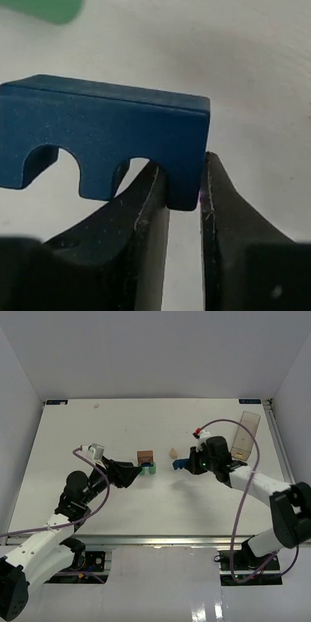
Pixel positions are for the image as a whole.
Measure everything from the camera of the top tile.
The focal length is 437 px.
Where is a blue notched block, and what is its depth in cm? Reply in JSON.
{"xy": [100, 132], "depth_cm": 12.1}
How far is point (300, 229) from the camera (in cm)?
21.5
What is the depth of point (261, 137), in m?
0.22
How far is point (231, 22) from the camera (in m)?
0.23
